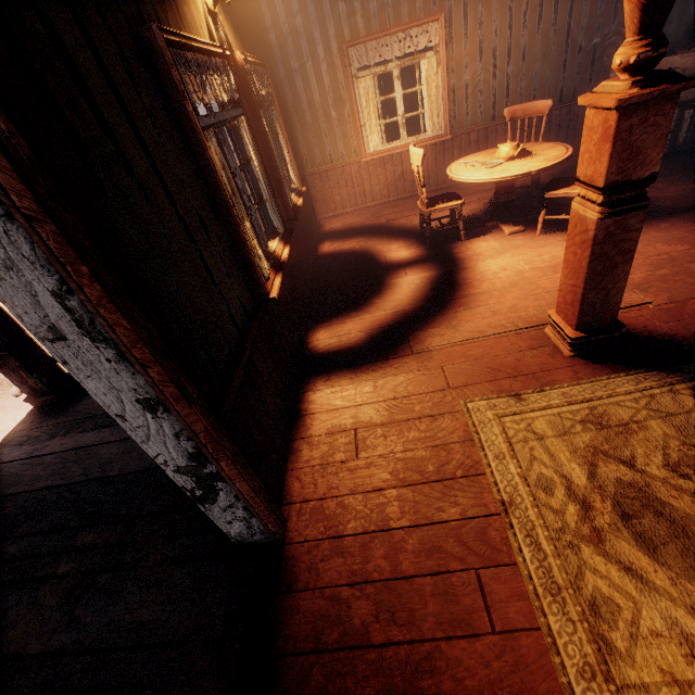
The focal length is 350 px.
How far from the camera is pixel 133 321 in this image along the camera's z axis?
3.85 ft

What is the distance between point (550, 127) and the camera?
609cm

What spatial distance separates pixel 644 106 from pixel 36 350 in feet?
16.9

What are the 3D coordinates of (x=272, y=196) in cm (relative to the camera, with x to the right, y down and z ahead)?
(-78, -156, 358)

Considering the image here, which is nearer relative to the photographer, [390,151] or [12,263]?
[12,263]

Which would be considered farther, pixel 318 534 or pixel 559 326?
pixel 559 326

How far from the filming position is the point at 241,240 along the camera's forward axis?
2.43 meters

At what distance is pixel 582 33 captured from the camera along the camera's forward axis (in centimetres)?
538

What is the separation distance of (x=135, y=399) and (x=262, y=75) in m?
4.61

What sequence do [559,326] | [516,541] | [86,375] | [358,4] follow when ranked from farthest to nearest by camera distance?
[358,4], [559,326], [516,541], [86,375]

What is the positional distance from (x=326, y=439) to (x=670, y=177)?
579 cm

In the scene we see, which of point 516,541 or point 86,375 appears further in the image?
point 516,541

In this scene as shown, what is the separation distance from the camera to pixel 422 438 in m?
2.39

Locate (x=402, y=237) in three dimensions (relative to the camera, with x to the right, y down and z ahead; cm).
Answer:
(82, -165, 521)

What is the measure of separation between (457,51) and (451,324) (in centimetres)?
498

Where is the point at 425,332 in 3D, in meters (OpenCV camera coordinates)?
(0.73, -0.14, 3.27)

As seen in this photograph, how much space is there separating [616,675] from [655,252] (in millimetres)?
3654

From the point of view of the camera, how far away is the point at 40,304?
1076 mm

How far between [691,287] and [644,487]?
2.15 metres

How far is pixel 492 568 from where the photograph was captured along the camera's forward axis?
171 cm

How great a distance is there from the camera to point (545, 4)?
5168mm

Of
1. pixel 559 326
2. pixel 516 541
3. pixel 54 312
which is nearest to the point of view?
pixel 54 312

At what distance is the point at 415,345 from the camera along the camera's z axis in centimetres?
316
